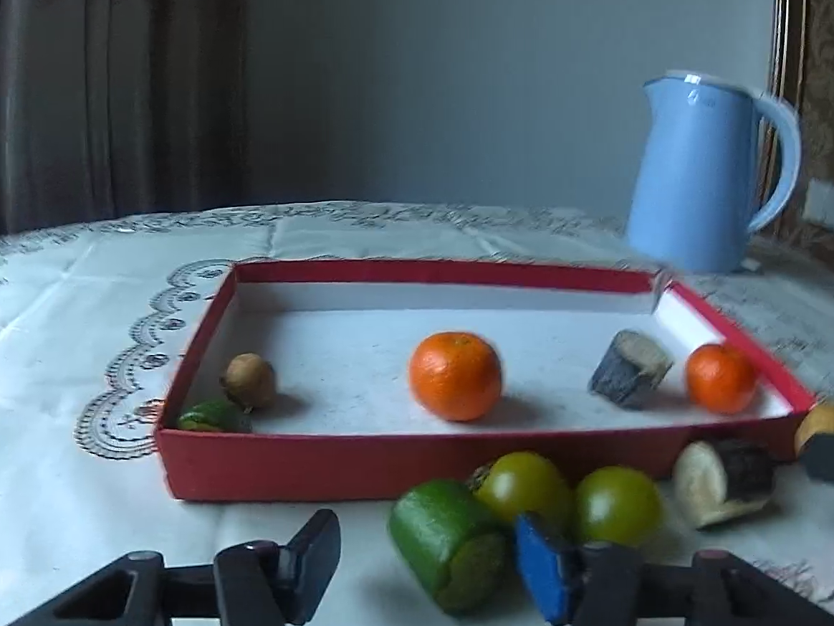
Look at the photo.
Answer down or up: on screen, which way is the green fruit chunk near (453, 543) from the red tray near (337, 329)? Down.
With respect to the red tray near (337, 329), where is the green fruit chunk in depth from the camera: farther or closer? Closer.
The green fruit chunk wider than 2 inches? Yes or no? No.
